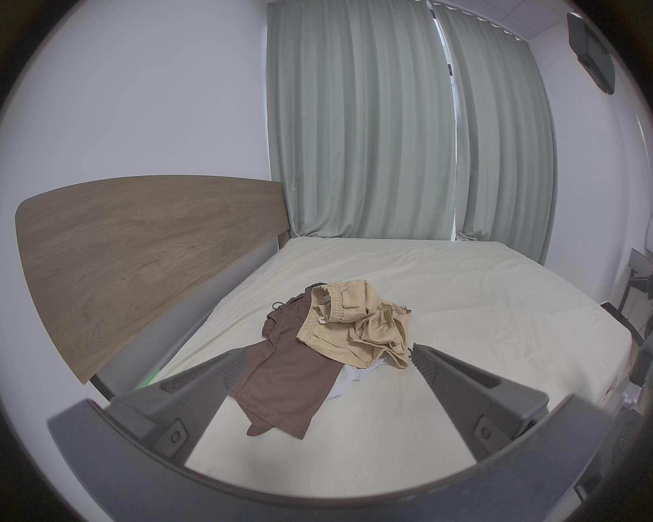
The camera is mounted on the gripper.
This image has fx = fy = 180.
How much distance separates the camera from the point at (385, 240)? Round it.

135 cm

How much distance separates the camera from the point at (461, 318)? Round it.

47 cm

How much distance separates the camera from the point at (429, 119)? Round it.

101 cm

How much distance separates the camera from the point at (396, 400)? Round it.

28 cm

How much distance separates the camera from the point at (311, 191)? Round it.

137 cm

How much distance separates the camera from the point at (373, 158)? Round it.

122 cm

